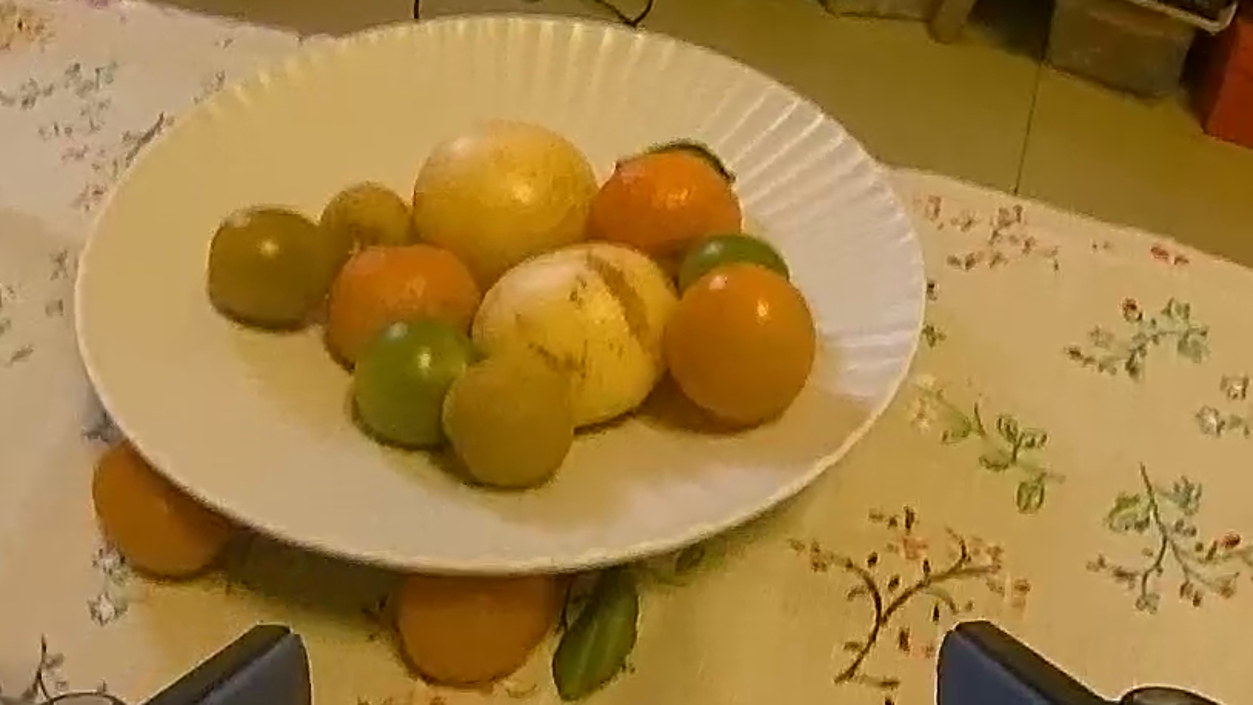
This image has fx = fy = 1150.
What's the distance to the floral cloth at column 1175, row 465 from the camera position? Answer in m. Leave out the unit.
0.277
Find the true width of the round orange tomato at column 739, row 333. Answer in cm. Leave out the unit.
3.3
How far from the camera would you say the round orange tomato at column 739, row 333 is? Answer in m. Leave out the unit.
0.239
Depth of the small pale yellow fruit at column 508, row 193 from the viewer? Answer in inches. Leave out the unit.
11.3
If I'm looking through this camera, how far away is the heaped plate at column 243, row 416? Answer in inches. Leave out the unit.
9.7
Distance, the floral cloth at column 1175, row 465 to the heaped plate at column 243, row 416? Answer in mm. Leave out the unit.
232
